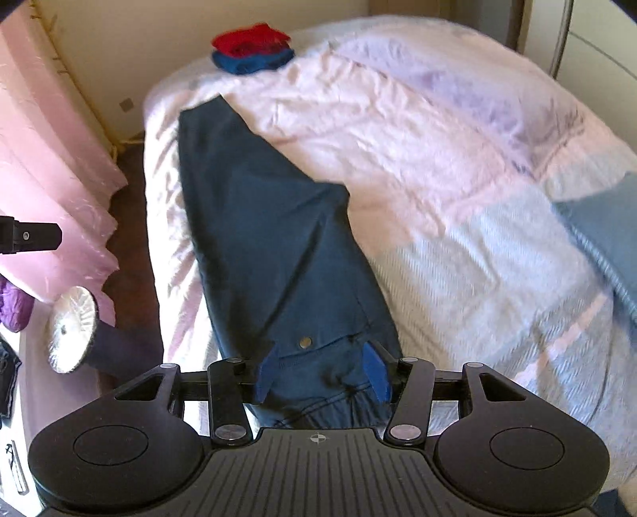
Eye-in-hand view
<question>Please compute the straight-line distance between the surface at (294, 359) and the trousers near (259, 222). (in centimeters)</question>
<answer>21.4 centimetres</answer>
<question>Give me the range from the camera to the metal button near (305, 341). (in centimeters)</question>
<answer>32.6 centimetres</answer>
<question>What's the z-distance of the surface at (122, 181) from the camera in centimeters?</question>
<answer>132.8 centimetres</answer>
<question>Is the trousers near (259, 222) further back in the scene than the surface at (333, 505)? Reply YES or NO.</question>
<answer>YES</answer>
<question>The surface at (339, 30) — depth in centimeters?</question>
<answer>83.4 centimetres</answer>
